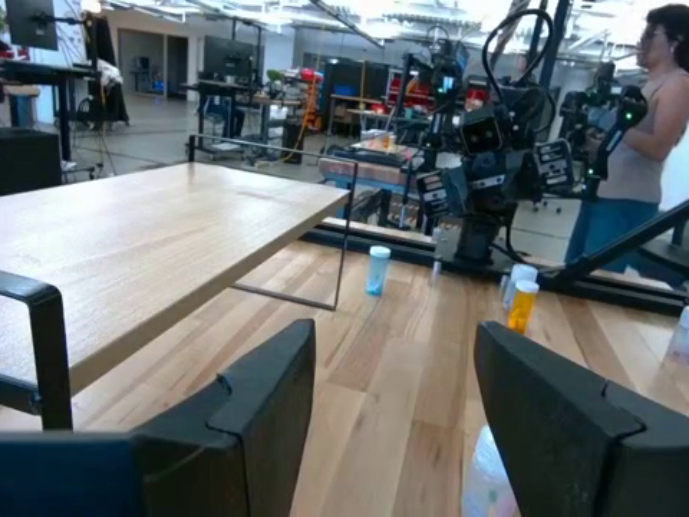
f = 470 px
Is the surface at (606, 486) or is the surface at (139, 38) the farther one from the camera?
The farther one is the surface at (139, 38).

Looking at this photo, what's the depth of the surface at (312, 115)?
Estimated at 4065 mm.

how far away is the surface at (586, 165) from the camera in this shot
The depth is 568 mm.

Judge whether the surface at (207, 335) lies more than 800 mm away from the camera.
no

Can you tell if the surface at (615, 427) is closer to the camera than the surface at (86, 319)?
yes

